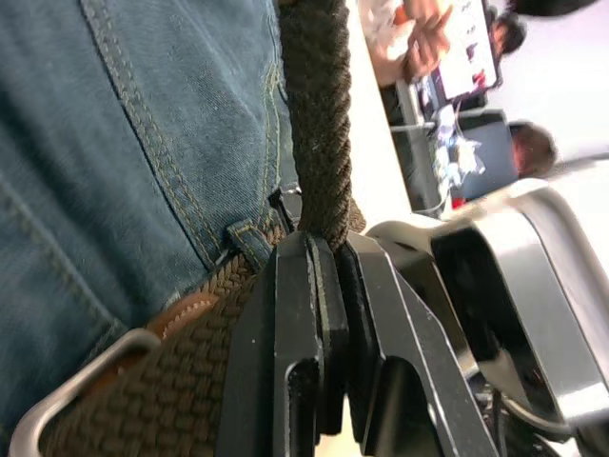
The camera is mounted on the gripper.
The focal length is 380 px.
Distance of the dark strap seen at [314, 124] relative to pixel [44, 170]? 9.6 centimeters.
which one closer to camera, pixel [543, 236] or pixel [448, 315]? Pixel [543, 236].
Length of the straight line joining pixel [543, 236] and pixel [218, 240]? 13.9 centimeters.
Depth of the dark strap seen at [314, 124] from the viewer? 7.9 centimeters.
